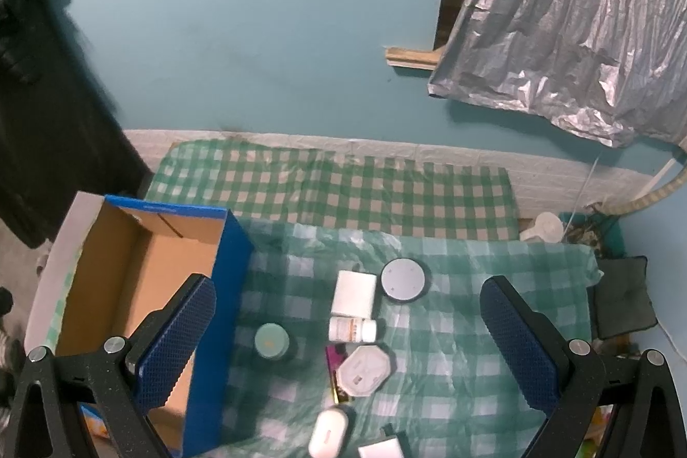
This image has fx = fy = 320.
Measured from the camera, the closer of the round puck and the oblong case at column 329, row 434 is the oblong case.
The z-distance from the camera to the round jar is 320 mm.
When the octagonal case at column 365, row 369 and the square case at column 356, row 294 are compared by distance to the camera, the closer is the octagonal case.
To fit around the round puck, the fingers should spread 61 mm.
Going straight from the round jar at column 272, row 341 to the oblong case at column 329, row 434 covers 133 mm.
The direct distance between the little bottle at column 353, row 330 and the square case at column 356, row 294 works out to 48 mm.
